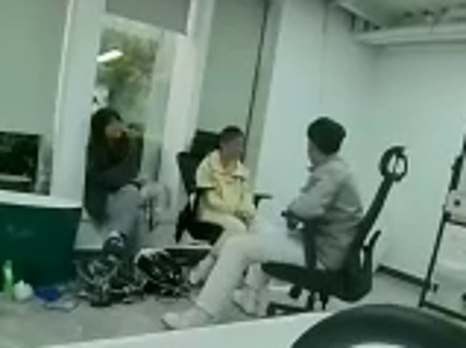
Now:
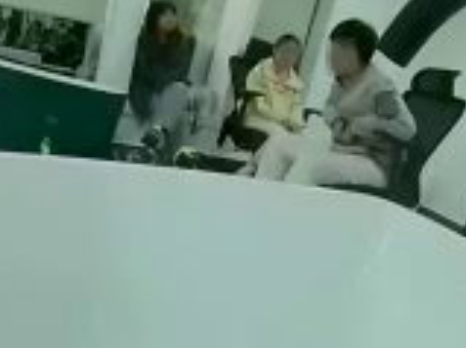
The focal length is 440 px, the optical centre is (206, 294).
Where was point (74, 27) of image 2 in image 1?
[24, 140]
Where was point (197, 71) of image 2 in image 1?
[148, 169]
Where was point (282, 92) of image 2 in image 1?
[231, 182]
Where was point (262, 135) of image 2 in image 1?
[217, 229]
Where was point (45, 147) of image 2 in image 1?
[8, 278]
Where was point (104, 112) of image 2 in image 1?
[63, 226]
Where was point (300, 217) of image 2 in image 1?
out of view
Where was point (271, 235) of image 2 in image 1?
out of view
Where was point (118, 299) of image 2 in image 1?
out of view
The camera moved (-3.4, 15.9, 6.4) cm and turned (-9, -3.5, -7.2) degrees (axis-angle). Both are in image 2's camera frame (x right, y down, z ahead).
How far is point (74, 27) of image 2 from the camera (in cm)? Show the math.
Match in image 1: (24, 140)
Lens distortion: too large to triangulate
Estimated depth ≈ 269.4 cm
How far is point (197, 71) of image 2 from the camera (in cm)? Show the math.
Match in image 1: (148, 169)
Lens distortion: too large to triangulate
Estimated depth ≈ 327.9 cm
